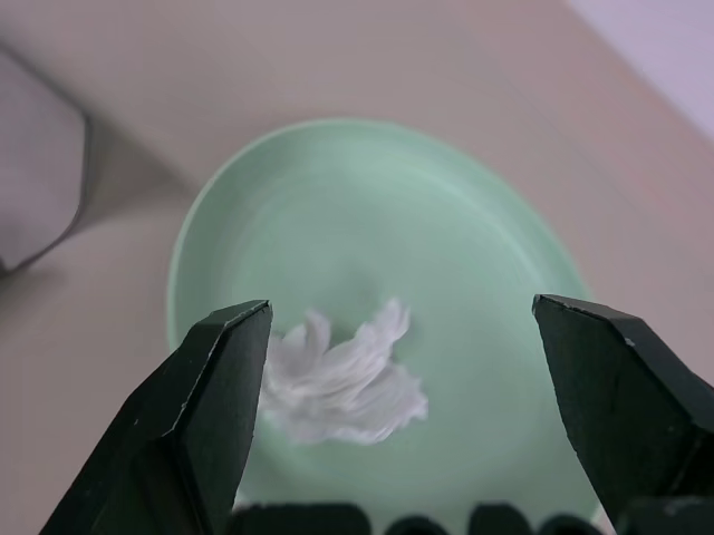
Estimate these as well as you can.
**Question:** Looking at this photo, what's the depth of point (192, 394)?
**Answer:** 6.4 cm

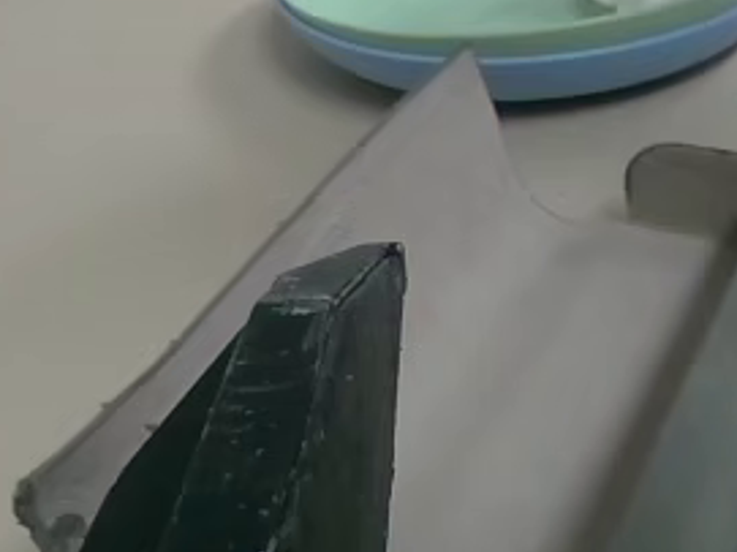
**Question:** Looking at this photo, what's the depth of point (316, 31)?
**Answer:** 36.1 cm

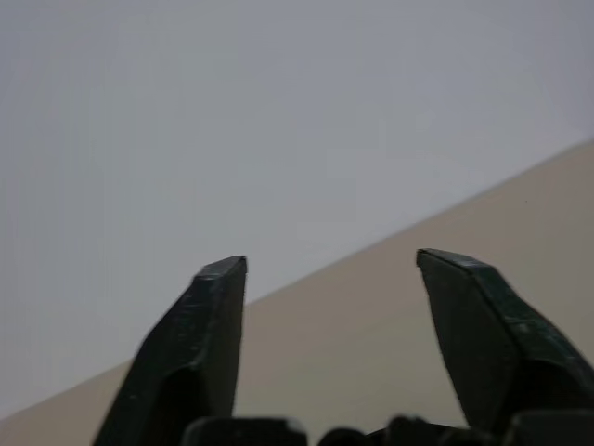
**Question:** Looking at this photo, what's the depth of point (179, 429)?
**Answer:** 6.3 cm

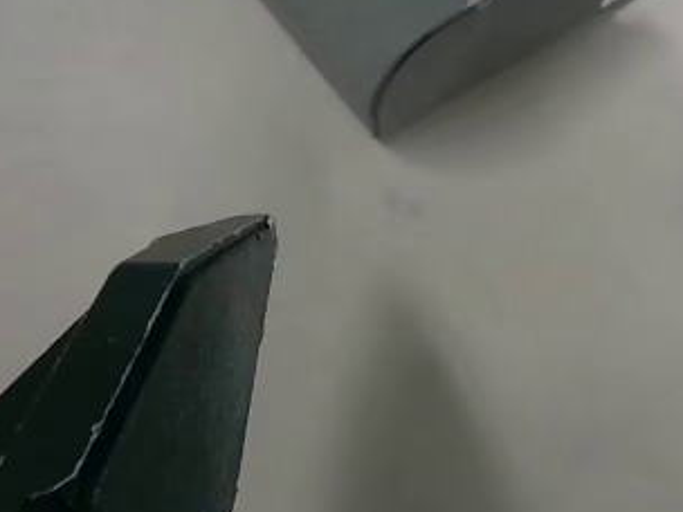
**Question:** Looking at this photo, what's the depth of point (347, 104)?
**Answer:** 14.5 cm

